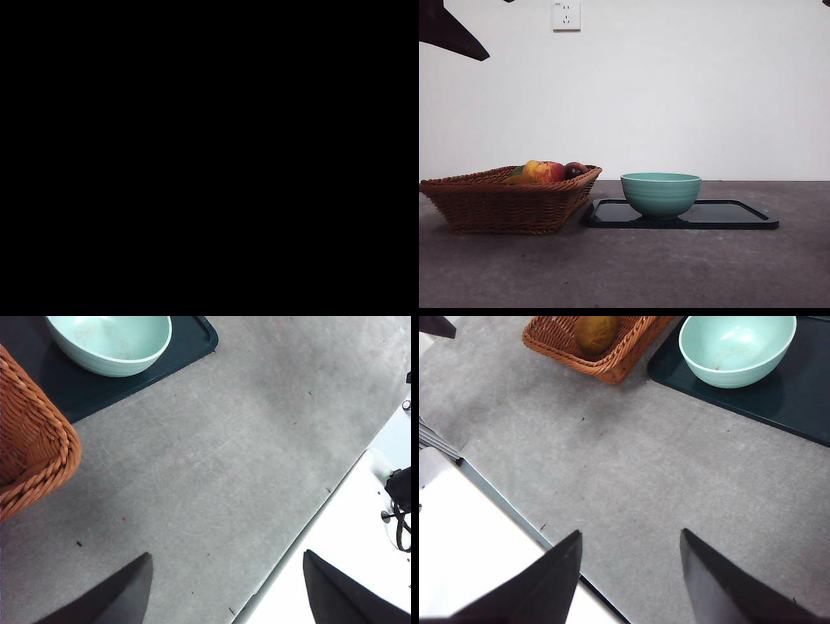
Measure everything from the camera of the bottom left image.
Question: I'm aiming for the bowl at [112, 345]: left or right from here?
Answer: left

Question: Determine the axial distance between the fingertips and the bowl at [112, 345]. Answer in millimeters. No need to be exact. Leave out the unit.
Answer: 286

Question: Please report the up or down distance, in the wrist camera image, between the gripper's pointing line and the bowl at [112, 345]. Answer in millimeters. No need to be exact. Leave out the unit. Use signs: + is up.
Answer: +92

